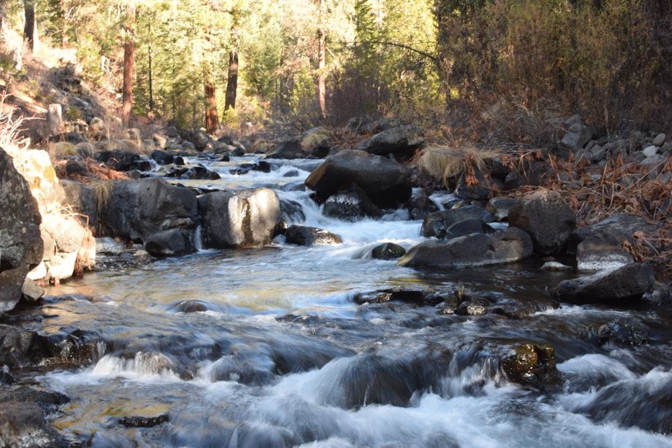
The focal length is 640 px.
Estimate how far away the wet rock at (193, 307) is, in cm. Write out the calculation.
Opposite edges: (176, 307), (205, 305)
Actual size ≈ 27.7 cm
Size in pixels = √((205 − 176)² + (307 − 305)²) = 29 px
Depth = focal length × actual size / size in pixels = 640 × 27.7 / 29 = 611.3 cm
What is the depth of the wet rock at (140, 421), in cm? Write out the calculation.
Opposite edges: (118, 423), (169, 419)
Actual size ≈ 29.7 cm
Size in pixels = √((169 − 118)² + (423 − 419)²) = 51 px
Depth = focal length × actual size / size in pixels = 640 × 29.7 / 51 = 372.7 cm
